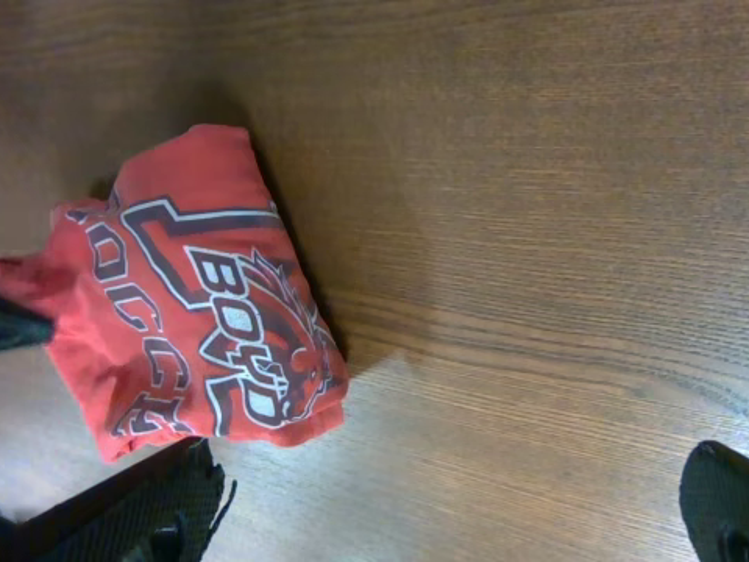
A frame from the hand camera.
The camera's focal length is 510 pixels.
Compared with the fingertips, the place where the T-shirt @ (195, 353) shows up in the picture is higher.
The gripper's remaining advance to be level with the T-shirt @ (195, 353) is 16.1 centimetres.
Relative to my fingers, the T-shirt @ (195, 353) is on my left.
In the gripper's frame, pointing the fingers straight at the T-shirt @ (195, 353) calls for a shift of 14.0 centimetres to the left and 8.0 centimetres down.
